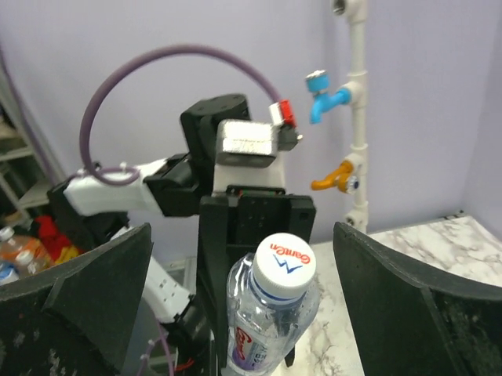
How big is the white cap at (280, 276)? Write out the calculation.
Actual size ≈ 3.5 cm
Endpoints: (273, 299), (294, 235)
Apparent size = sqrt((294 - 273)^2 + (299 - 235)^2) = 67 px
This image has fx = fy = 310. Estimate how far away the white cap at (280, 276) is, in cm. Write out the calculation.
Distance = focal length * actual size / apparent size = 310 * 3.5 / 67 = 16.2 cm
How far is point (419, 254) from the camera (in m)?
0.790
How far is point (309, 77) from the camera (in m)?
0.514
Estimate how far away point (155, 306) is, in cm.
57.2
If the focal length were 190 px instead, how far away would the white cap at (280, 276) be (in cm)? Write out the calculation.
Distance = focal length * actual size / apparent size = 190 * 3.5 / 67 = 9.9 cm
